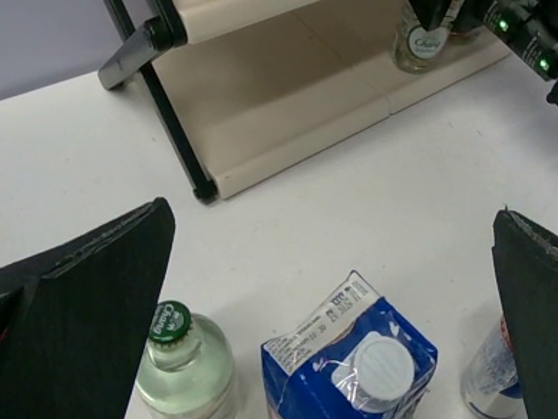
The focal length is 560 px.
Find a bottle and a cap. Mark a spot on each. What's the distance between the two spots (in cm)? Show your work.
Bottle: at (185, 382), depth ≈ 34.8 cm
Cap: at (172, 320), depth ≈ 32.6 cm
Gap across the image ≈ 4.5 cm
Depth gap = 34.8 - 32.6 = 2.2 cm
Distance = sqrt(gap across the image^2 + depth gap^2) = sqrt(4.5^2 + 2.2^2) = 5.0 cm
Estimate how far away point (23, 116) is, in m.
0.642
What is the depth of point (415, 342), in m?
0.272
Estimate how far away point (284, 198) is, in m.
0.600
